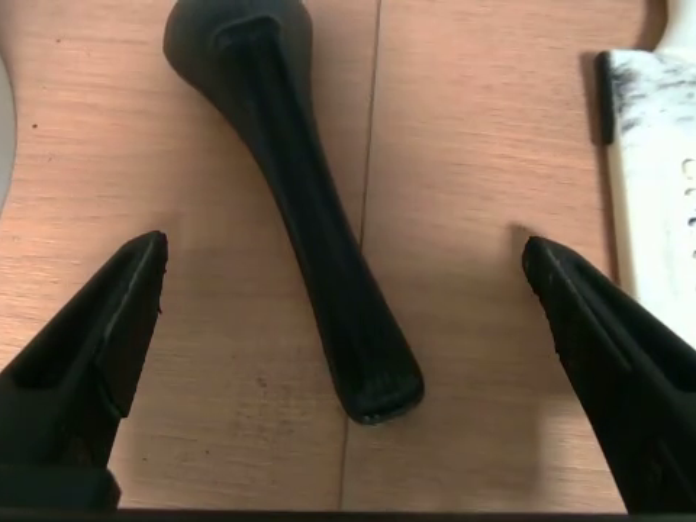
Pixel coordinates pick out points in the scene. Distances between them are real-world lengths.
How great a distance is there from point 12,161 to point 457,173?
0.145m

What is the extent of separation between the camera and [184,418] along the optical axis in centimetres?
13.4

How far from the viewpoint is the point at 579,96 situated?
16.1 cm

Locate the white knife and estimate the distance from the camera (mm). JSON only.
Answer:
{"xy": [685, 203], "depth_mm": 144}

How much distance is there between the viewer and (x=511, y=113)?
0.159 m

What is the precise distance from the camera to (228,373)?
5.41 inches

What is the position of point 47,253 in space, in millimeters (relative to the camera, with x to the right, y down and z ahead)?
(-95, -3, 142)

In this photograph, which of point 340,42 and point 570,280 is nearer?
point 570,280

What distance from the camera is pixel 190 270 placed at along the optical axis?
14.3 cm

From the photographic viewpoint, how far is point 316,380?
0.138 metres

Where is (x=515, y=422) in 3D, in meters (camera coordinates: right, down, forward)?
(0.047, 0.046, 0.138)

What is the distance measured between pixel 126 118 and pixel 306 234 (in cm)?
7.5

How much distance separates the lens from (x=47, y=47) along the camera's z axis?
0.156m

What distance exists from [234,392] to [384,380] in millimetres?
44

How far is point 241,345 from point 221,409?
0.063ft

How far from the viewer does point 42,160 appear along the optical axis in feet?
0.485
